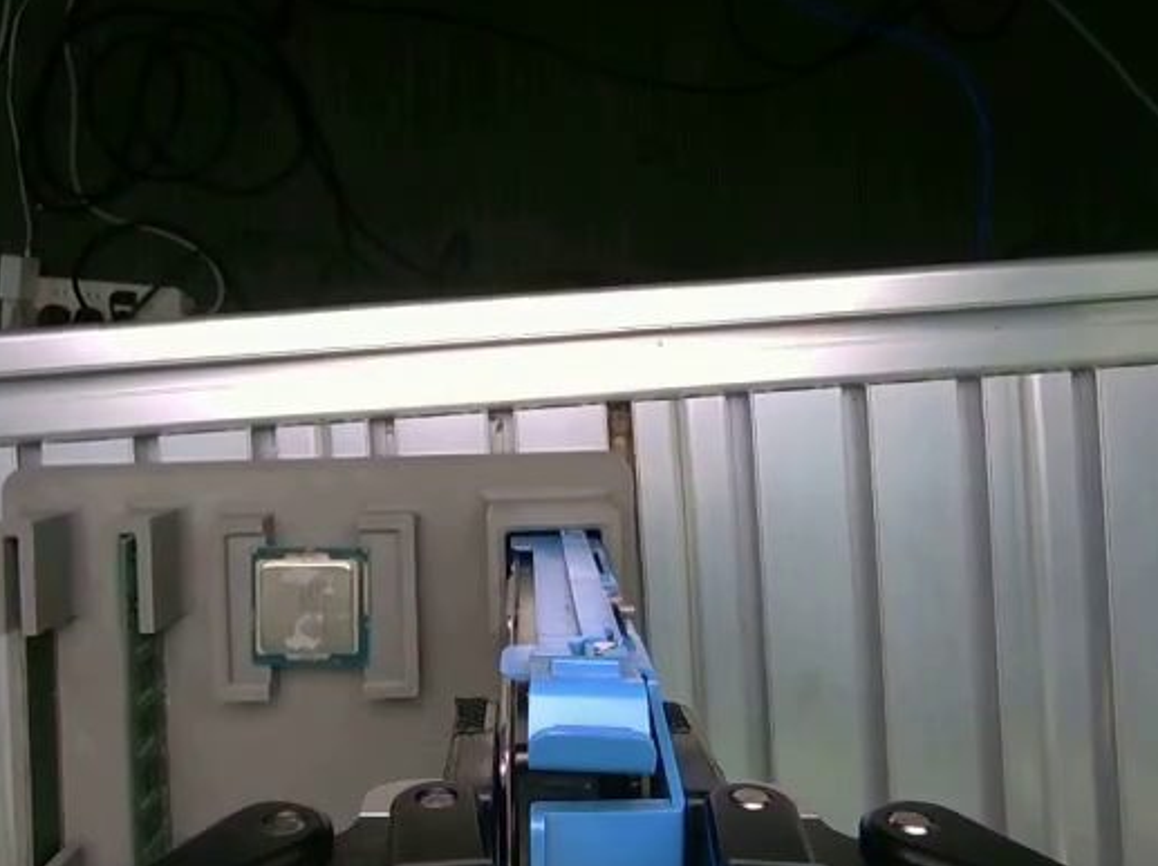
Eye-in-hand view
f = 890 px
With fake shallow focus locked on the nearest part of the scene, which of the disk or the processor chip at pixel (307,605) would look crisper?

the disk

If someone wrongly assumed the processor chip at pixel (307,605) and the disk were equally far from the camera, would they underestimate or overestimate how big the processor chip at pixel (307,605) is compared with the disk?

underestimate

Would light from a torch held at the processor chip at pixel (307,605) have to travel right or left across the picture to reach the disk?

right

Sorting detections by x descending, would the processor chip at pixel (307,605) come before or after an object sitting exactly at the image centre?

after

